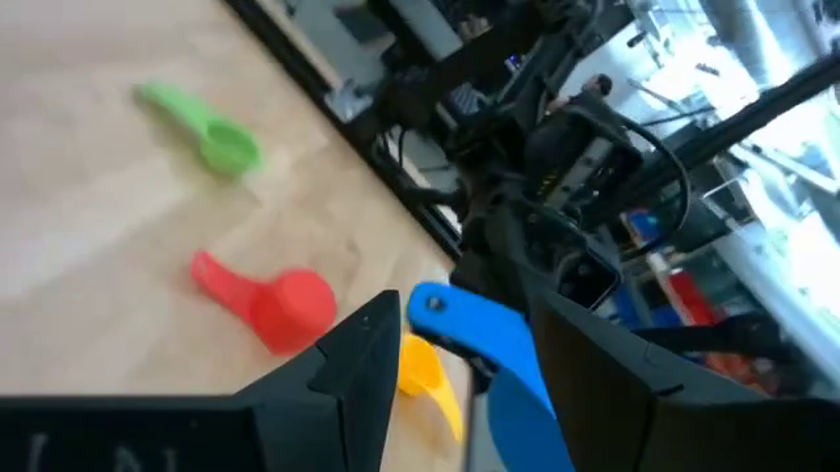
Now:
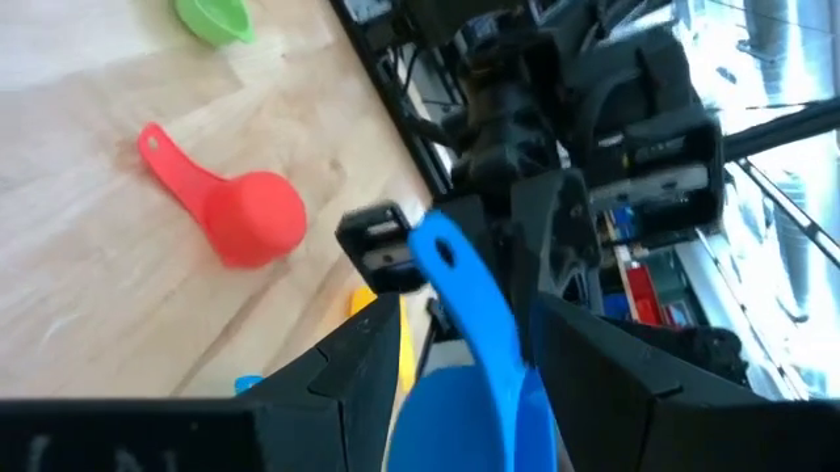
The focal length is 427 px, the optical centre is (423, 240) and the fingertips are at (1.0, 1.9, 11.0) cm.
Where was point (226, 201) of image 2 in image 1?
[268, 300]
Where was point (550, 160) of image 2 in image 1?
[530, 204]
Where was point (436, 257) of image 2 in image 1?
[427, 309]
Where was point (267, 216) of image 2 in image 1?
[302, 305]
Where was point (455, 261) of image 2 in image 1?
[446, 304]
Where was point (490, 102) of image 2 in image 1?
[478, 174]
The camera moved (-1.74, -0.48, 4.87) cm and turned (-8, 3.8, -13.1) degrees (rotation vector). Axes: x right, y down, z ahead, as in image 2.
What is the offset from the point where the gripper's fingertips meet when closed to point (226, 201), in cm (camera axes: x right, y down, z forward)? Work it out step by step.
In image 1: (268, 300)
Lens distortion: small
Without the rotation = (268, 300) rotated by (8, -3.8, 13.1) degrees = (233, 201)
Disparity in x = 233 − 226 = 7 px, too small to triangulate
Estimated depth ≈ 31.8 cm
Right of the camera = (x − centre x) × depth / focal length = (226 − 423) × 31.8 / 427 = -14.7 cm
Down from the camera = (y − centre y) × depth / focal length = (201 − 240) × 31.8 / 427 = -2.9 cm
Offset = (right, down, depth) − fingertips = (-14.7, -2.9, 31.8) − (1.0, 1.9, 11.0) = (-15.7, -4.8, 20.8) cm
Would closing now pinch that exact spot? no
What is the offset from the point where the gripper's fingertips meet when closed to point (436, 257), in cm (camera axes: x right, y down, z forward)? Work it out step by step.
In image 1: (427, 309)
Lens distortion: small
Without the rotation = (427, 309) rotated by (8, -3.8, 13.1) degrees = (390, 245)
Disparity in x = 390 − 436 = -46 px
Pixels from centre = 390 − 423 = -33 px
Depth = (focal length × move right − pixels from centre × move ahead) / disparity = (427 × (-1.74) − (-33) × 4.87) / (-46) = (-742.98 − (-160.71)) / (-46) = -582.27 / (-46) = 12.7 cm
Right of the camera = (x − centre x) × depth / focal length = (436 − 423) × 12.7 / 427 = 0.4 cm
Down from the camera = (y − centre y) × depth / focal length = (257 − 240) × 12.7 / 427 = 0.5 cm
Offset = (right, down, depth) − fingertips = (0.4, 0.5, 12.7) − (1.0, 1.9, 11.0) = (-0.6, -1.4, 1.7) cm
Would closing now pinch that exact spot? no
